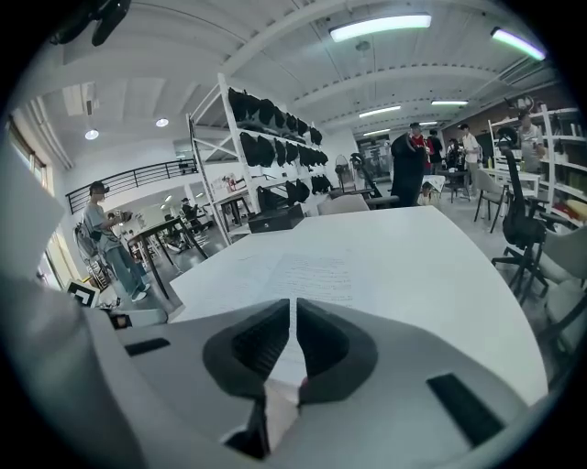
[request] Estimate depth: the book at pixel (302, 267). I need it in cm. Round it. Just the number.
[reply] 29
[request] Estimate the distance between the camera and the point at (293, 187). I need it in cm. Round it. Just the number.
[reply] 126
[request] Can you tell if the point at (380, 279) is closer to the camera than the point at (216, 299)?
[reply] yes
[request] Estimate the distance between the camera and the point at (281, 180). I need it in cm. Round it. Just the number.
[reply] 118
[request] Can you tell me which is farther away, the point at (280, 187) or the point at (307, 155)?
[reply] point at (307, 155)
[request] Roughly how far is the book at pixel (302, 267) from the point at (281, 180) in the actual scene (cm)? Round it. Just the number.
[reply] 105
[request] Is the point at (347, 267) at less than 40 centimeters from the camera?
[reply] yes
